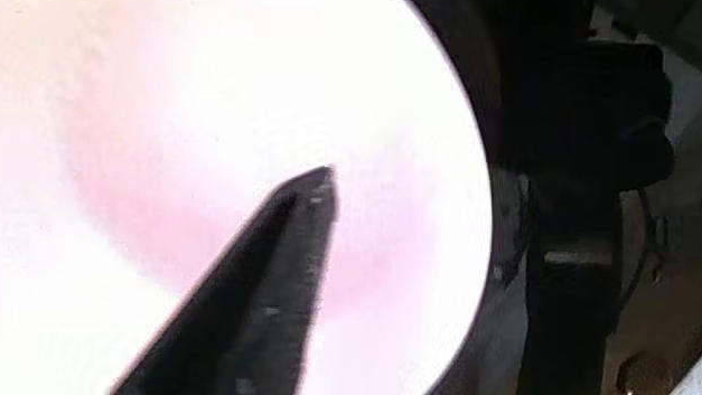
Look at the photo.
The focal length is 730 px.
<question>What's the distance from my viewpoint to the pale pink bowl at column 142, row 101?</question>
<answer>Approx. 190mm.</answer>
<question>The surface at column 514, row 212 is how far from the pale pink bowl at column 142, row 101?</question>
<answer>Approx. 98mm.</answer>
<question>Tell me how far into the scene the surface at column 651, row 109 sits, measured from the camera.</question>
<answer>Approx. 177mm.</answer>
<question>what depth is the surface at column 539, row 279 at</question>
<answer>Approx. 195mm.</answer>
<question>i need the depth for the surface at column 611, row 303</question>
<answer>Approx. 194mm.</answer>
